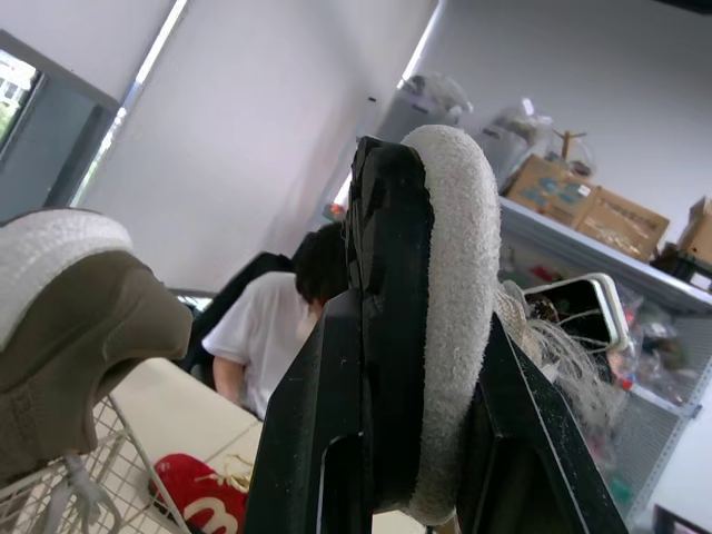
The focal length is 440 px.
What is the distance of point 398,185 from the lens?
7.5 centimetres

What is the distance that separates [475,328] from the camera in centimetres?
6.3

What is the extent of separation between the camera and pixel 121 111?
102.4 centimetres

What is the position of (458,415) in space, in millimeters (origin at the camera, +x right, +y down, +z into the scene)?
(14, 21, 62)

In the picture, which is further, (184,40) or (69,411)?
(184,40)

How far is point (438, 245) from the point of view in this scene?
2.64 inches

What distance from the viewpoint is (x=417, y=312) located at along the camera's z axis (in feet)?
0.214

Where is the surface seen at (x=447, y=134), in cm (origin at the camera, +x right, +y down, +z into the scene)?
(1.6, -2.4, 8.0)

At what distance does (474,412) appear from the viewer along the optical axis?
63 millimetres

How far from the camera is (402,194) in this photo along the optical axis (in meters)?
0.073

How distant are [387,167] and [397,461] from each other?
0.156 ft

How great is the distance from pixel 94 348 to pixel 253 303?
2.823 feet

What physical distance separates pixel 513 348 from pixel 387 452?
2.6cm

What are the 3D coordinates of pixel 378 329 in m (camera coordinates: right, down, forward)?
(0.003, 0.009, 0.065)

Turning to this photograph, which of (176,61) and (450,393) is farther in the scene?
(176,61)

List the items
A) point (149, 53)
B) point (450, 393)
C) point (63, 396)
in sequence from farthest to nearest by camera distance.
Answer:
point (149, 53) > point (63, 396) > point (450, 393)

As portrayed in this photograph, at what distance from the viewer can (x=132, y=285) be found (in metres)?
0.242

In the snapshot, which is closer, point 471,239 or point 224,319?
point 471,239

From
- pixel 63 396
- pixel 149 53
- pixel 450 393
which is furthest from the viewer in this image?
pixel 149 53

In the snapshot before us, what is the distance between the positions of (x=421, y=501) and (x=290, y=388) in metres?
0.026

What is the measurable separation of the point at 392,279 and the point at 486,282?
0.014m

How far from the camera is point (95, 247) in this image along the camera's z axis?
0.238m

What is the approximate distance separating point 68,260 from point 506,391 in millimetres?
242
